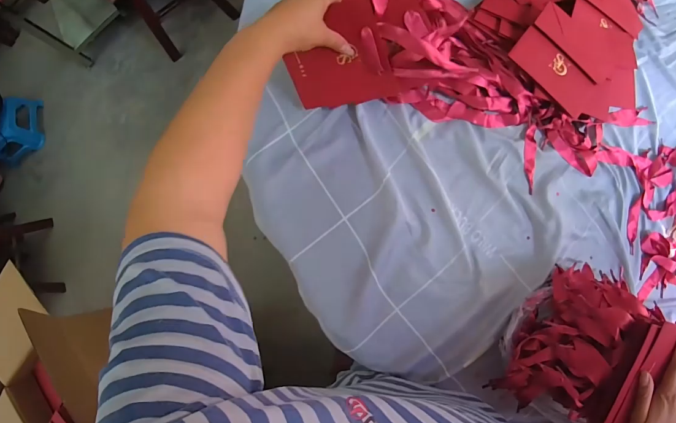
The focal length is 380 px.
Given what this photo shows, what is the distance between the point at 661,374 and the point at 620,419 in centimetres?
7.4

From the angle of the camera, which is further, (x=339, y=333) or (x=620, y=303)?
(x=339, y=333)

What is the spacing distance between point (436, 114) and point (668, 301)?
54.4cm

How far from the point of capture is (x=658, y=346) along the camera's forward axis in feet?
0.907

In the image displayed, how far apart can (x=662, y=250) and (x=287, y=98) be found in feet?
2.237

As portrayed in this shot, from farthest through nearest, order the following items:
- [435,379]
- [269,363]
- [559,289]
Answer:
[269,363]
[435,379]
[559,289]

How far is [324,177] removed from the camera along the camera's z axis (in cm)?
53.7

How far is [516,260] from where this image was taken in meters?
0.503

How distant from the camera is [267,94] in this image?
549mm

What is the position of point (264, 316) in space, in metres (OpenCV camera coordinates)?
(-0.336, 0.467, 1.640)

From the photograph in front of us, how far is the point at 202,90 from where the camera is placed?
0.319m

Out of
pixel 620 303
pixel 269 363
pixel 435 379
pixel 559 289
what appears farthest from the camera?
pixel 269 363

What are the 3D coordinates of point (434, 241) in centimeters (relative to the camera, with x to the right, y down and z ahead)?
(13.4, 4.0, 51.2)

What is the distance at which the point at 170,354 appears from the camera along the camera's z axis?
172 millimetres

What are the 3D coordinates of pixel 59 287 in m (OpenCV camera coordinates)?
(-1.498, 0.355, 1.582)

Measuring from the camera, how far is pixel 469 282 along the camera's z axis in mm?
503

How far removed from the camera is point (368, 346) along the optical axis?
1.696 ft

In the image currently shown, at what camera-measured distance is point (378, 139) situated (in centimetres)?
52.8

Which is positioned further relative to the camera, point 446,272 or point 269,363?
point 269,363

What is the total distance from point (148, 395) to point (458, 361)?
0.447 meters

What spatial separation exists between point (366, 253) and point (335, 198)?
88mm

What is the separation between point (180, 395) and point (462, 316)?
43.0 centimetres
